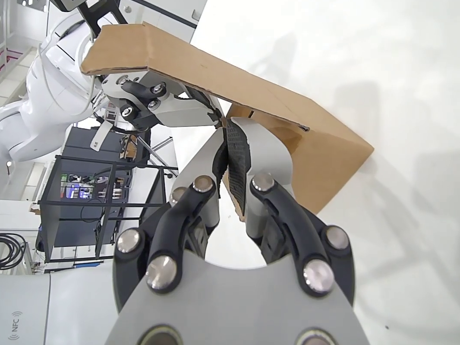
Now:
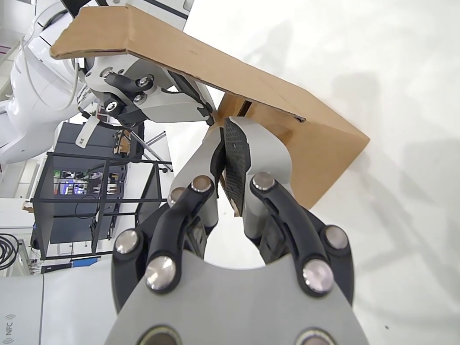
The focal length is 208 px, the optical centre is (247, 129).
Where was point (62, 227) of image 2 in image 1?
[67, 230]
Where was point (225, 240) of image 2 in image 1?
[231, 243]
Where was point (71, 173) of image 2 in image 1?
[77, 177]
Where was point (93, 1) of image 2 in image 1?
[110, 14]
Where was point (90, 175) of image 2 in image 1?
[96, 179]
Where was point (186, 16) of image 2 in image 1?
[194, 25]
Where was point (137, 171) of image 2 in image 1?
[142, 176]
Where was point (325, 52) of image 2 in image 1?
[328, 62]
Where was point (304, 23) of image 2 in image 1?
[308, 35]
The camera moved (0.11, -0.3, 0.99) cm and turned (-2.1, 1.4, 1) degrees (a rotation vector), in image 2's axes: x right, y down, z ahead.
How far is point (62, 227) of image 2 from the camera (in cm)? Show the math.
Match in image 1: (67, 230)
Lens distortion: too large to triangulate
Depth by eye ≈ 280.0 cm
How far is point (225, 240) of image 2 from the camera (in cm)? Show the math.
Match in image 1: (231, 243)
Lens distortion: small
Without the rotation = (231, 243) rotated by (2.1, -1.4, -1) degrees = (228, 234)
Parallax in y = 234 − 240 = -6 px, too small to triangulate
Depth by eye ≈ 27.1 cm
